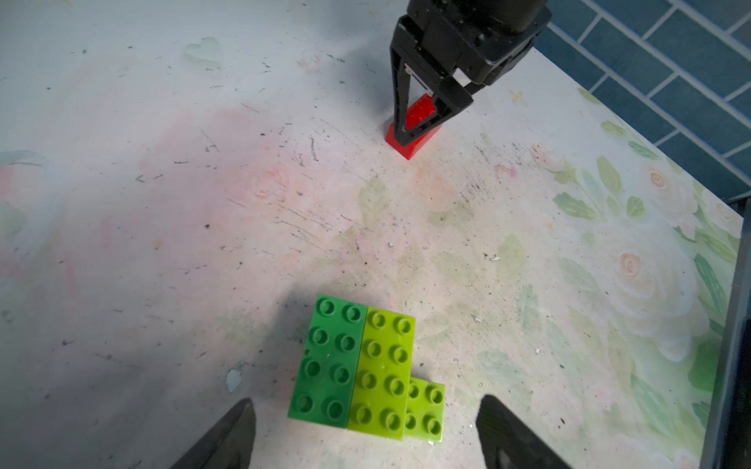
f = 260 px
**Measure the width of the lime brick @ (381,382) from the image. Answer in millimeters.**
30 millimeters

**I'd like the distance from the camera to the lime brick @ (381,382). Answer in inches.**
6 inches

